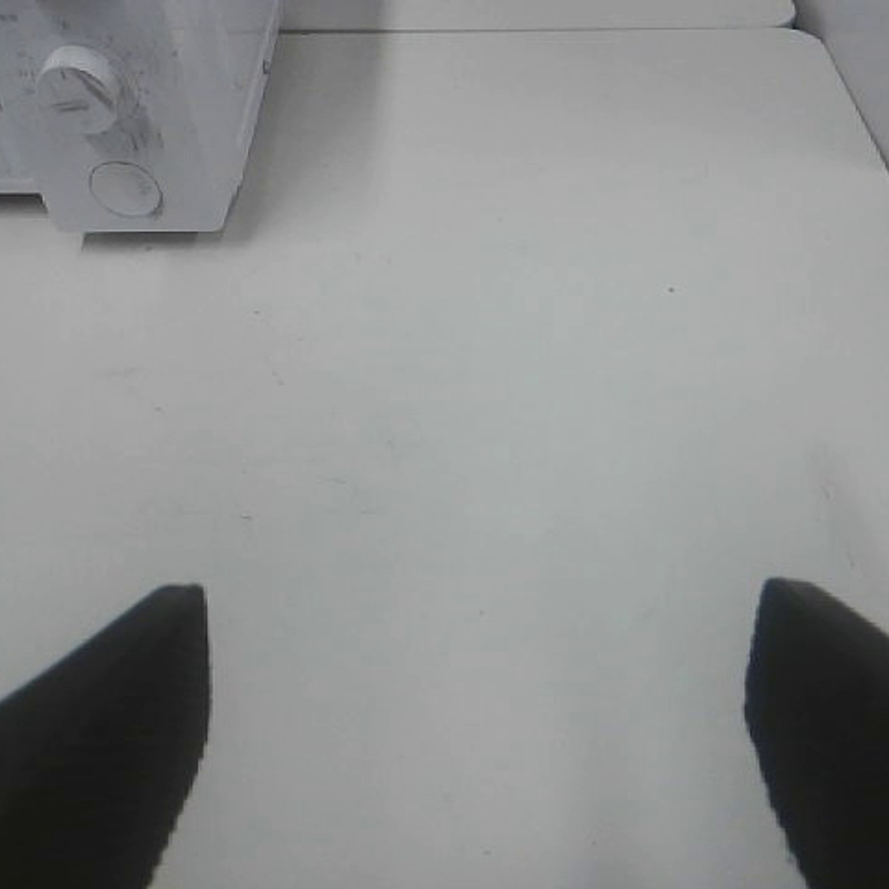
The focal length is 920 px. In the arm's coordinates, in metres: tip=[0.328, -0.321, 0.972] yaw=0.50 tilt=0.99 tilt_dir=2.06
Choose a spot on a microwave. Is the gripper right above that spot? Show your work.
Microwave: pixel (112, 110)
Where the gripper would land: below the image
Gap right in the image ≈ -0.163 m
Gap up in the image ≈ 0.325 m
Image right, in the arm's axes = (cos(yaw), sin(yaw)) = (cos(0.50), sin(0.50)) = (0.878, 0.479)
Image up, in the arm's axes = (-sin(yaw), cos(yaw)) = (-0.479, 0.878)
Move = gap right × image right + gap up × image up = -0.163 × (0.878, 0.479) + 0.325 × (-0.479, 0.878) = (-0.299, 0.207) m
Goal = tip + move = (0.328, -0.321) + (-0.299, 0.207) = (0.029, -0.114) m
Distance to move = √((-0.299)² + 0.207²) = 0.364 m
Lined up (within 0.02 m)? 0.364 ≥ 0.02, so no
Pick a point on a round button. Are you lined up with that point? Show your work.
Round button: pixel (123, 186)
Where the gripper would land: below the image
Gap right in the image ≈ -0.176 m
Gap up in the image ≈ 0.338 m
Image right, in the arm's axes = (cos(yaw), sin(yaw)) = (cos(0.50), sin(0.50)) = (0.878, 0.479)
Image up, in the arm's axes = (-sin(yaw), cos(yaw)) = (-0.479, 0.878)
Move = gap right × image right + gap up × image up = -0.176 × (0.878, 0.479) + 0.338 × (-0.479, 0.878) = (-0.316, 0.212) m
Goal = tip + move = (0.328, -0.321) + (-0.316, 0.212) = (0.012, -0.109) m
Distance to move = √((-0.316)² + 0.212²) = 0.381 m
Lined up (within 0.02 m)? 0.381 ≥ 0.02, so no
